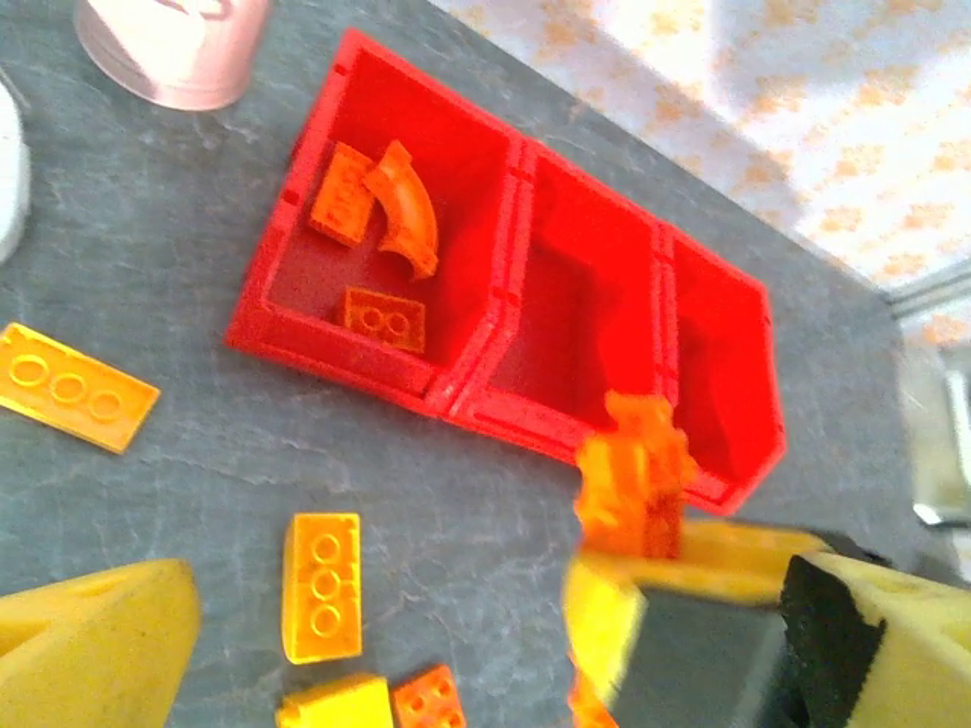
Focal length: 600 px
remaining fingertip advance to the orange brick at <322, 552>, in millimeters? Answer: 146
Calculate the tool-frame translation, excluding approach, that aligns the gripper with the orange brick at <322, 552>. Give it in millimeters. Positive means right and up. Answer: -78, -132
